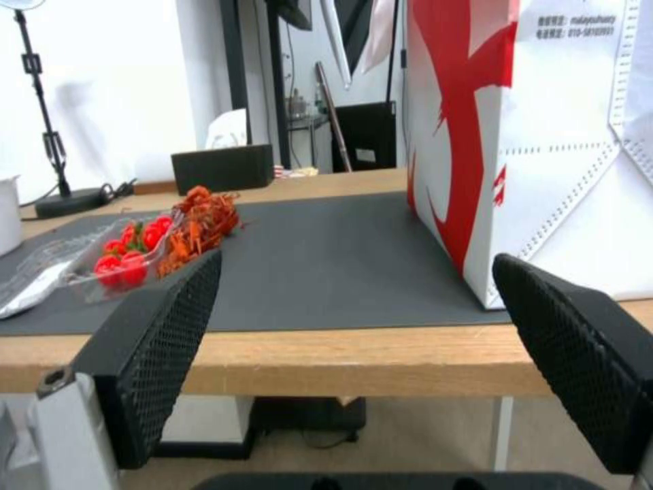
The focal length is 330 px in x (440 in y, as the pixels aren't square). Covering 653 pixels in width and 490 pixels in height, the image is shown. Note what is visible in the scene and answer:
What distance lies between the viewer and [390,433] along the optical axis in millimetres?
1196

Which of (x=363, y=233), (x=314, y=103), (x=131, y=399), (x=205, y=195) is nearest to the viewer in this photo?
(x=131, y=399)

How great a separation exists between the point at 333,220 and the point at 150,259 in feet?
0.858

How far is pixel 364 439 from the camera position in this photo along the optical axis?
1190 millimetres

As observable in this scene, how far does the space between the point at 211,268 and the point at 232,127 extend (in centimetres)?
78.0

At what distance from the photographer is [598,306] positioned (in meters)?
0.086

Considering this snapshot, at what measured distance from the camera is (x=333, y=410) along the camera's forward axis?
123.5 centimetres

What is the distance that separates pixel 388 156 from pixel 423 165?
248.0 cm

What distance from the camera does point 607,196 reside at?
0.248 meters

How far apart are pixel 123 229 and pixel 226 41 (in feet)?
2.052

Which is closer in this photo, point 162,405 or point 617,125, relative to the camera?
point 162,405

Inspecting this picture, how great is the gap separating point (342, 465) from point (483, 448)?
47.7 cm

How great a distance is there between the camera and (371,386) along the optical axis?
0.236 meters

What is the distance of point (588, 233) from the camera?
0.253 meters

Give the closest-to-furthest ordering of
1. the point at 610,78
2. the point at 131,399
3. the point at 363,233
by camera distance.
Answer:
the point at 131,399, the point at 610,78, the point at 363,233

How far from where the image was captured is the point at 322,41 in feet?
8.967

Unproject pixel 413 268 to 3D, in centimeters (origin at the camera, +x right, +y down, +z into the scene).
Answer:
(8.9, 1.7, 35.0)

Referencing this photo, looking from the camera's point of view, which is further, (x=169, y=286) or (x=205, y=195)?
(x=205, y=195)

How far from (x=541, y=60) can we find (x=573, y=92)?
0.031 metres

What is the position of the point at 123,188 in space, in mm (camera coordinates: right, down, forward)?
(-547, -117, 877)

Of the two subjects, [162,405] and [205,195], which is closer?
[162,405]

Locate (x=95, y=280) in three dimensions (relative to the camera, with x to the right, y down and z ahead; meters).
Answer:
(-0.242, 0.026, 0.342)

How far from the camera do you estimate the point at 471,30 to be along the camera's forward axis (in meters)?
0.254
